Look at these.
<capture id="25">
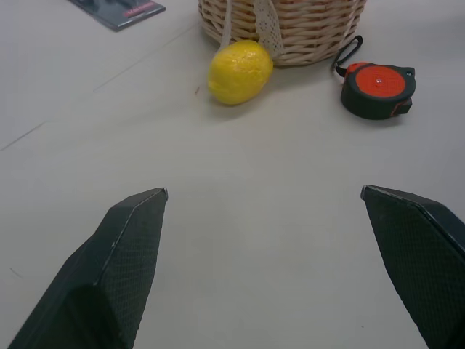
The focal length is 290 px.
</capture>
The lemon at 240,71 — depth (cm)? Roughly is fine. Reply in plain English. That's 26 cm.
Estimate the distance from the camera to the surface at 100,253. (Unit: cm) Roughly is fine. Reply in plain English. It's 6 cm away.
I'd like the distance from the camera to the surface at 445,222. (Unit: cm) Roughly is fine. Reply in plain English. Roughly 7 cm from the viewpoint.
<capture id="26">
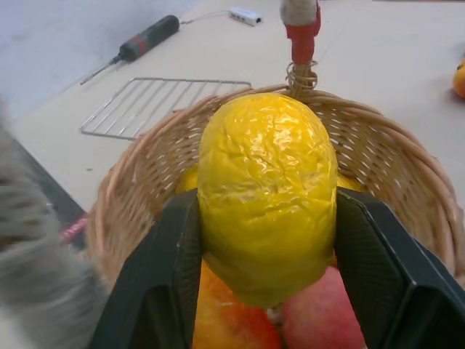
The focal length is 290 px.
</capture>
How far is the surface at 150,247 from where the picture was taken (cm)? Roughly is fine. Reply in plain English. It's 7 cm away.
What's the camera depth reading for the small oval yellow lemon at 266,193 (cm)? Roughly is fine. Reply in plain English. Close to 8 cm.
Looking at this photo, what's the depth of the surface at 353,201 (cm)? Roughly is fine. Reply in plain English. Its depth is about 8 cm.
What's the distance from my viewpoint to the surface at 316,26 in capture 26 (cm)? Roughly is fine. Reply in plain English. Looks like 21 cm.
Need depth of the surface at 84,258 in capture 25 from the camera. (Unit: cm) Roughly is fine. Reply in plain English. Depth: 6 cm.
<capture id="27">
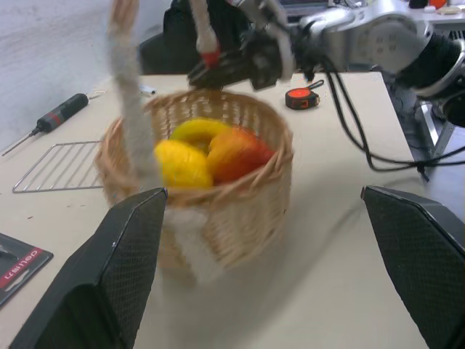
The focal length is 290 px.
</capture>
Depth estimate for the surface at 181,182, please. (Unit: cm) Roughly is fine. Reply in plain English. It's roughly 28 cm from the lens.
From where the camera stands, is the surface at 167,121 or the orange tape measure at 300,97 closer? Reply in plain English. The surface at 167,121 is the nearer one.
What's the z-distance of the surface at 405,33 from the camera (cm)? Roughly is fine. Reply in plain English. Close to 28 cm.
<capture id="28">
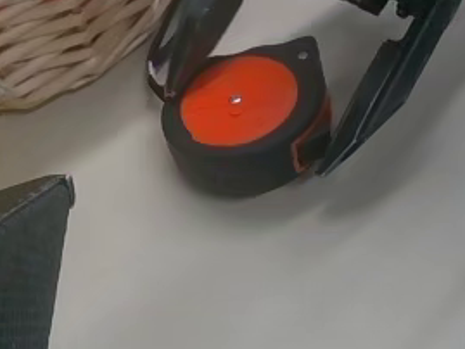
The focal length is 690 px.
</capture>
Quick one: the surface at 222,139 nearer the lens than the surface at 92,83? Yes.
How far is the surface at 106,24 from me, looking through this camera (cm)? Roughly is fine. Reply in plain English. Approximately 27 cm.
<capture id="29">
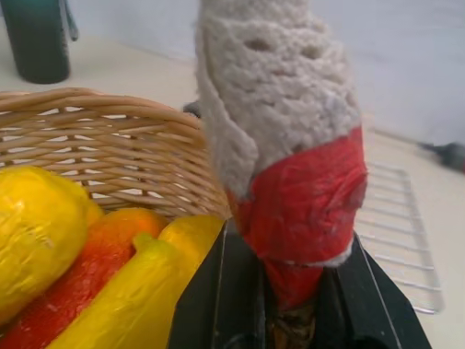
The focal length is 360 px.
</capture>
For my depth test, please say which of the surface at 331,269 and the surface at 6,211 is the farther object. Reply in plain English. The farther one is the surface at 6,211.
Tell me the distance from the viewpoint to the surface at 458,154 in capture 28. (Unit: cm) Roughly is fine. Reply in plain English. The surface at 458,154 in capture 28 sits about 27 cm away.
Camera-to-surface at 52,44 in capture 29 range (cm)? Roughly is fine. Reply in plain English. The camera is 49 cm from the surface at 52,44 in capture 29.
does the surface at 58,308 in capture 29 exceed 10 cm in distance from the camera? Yes.
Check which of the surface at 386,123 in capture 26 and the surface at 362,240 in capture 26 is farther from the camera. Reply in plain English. Looks like the surface at 386,123 in capture 26.
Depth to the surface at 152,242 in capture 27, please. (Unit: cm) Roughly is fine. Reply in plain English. That's 8 cm.
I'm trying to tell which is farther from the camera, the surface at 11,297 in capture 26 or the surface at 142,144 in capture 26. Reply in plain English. The surface at 142,144 in capture 26 is the farther one.
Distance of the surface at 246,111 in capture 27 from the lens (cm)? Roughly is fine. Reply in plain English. Somewhere near 35 cm.
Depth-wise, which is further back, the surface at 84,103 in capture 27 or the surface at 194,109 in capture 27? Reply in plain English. The surface at 84,103 in capture 27, by depth.
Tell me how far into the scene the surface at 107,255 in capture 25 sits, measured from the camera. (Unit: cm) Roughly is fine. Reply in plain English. The camera is 6 cm from the surface at 107,255 in capture 25.
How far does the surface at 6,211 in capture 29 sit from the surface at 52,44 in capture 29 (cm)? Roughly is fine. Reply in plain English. About 42 cm, straight-line.
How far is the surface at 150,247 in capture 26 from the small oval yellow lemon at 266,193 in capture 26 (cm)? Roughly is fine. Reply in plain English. roughly 3 cm
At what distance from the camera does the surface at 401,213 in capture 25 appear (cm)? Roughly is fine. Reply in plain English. 8 cm, roughly.
